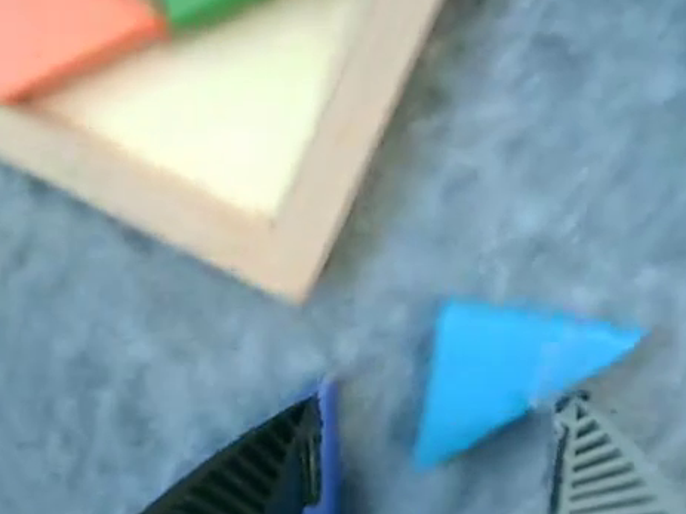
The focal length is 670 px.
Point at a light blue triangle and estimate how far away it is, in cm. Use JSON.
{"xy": [507, 371], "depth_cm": 12.3}
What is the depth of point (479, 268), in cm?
12.4
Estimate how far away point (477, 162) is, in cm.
11.8
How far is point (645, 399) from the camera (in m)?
0.126
